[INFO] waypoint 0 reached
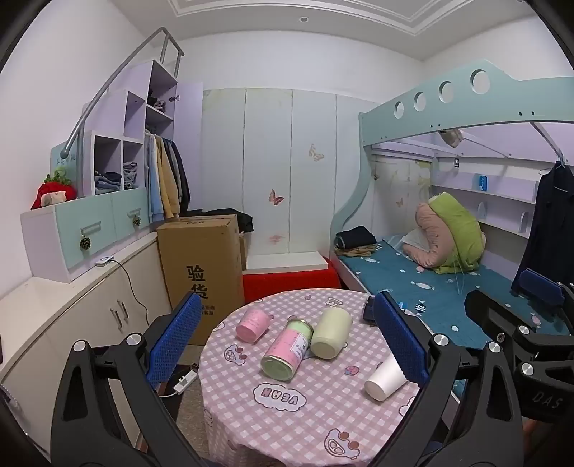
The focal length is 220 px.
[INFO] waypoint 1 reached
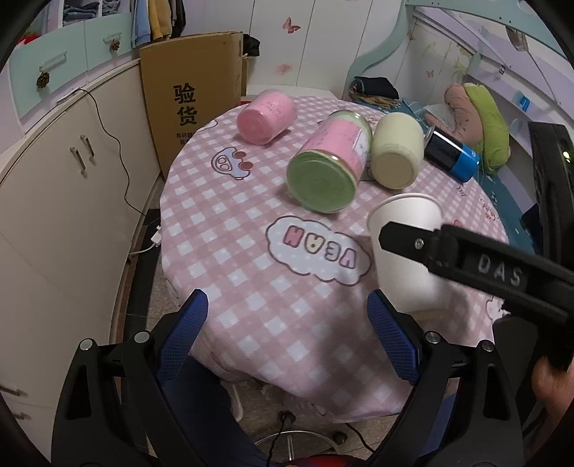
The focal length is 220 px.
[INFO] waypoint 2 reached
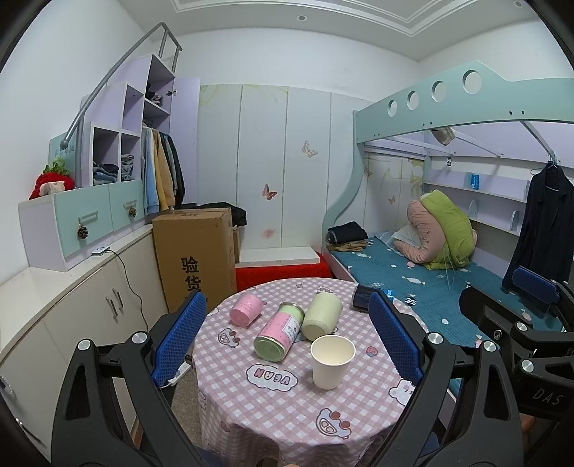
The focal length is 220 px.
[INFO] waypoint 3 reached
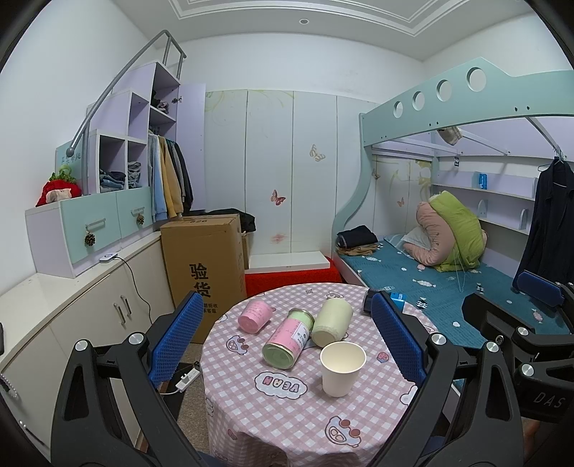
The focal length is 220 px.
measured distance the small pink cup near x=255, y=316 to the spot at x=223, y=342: 10 centimetres
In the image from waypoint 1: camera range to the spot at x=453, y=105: 106 centimetres
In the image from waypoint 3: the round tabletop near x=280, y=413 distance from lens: 27 centimetres
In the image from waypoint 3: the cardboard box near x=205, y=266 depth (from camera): 120 centimetres
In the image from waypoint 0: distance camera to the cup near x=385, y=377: 29 centimetres
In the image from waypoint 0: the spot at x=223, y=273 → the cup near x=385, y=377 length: 106 centimetres
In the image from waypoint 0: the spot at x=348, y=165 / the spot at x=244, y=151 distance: 93 centimetres
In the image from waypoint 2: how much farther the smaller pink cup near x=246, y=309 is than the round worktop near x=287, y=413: 23 centimetres
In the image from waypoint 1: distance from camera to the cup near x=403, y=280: 13 centimetres
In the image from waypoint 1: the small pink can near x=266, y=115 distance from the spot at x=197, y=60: 79 centimetres
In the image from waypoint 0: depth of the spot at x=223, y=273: 121 centimetres
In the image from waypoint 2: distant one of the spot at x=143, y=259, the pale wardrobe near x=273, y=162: the pale wardrobe near x=273, y=162
